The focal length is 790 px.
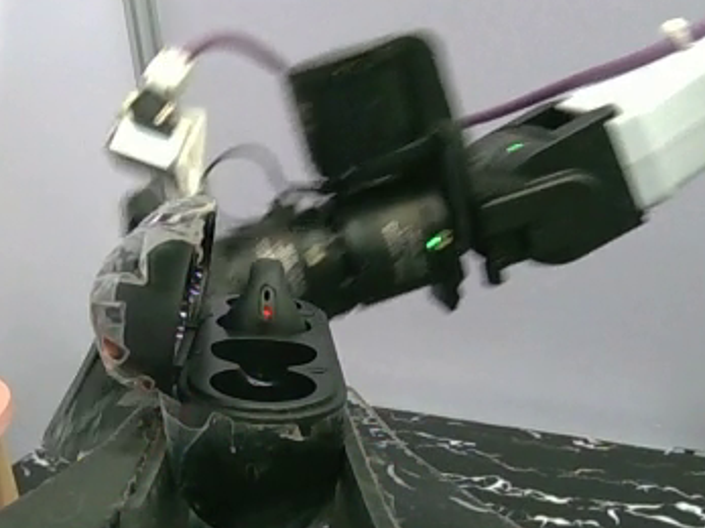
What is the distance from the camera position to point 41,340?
0.900 metres

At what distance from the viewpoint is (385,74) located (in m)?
0.351

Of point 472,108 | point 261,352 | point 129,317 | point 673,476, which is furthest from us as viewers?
point 472,108

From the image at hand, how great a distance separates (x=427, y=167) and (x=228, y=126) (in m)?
0.684

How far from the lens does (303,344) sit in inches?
5.11

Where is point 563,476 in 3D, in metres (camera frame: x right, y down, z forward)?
(0.200, 0.204, 0.772)

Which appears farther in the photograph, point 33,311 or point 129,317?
point 33,311

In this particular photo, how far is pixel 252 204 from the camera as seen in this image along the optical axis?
3.359 ft

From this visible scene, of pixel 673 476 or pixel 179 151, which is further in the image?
pixel 673 476

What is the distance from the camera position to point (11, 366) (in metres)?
0.861

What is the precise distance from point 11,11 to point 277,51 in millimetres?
301

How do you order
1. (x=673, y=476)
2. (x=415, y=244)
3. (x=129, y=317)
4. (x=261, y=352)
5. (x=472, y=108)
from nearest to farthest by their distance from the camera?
(x=129, y=317) → (x=261, y=352) → (x=415, y=244) → (x=673, y=476) → (x=472, y=108)

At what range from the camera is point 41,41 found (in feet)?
2.855

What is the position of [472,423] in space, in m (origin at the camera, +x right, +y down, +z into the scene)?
(0.130, 0.177, 0.886)

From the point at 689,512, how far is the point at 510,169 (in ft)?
1.579

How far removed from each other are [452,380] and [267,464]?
87.1cm

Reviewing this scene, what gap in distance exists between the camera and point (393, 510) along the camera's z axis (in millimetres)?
86

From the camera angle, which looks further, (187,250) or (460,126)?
(460,126)

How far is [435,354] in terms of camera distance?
96.2 centimetres

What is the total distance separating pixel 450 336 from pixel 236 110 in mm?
383

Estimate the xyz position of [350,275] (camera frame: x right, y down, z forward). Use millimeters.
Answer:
(-2, 5, 363)

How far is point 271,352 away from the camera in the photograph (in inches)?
5.07

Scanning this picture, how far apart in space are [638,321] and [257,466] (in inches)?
31.80
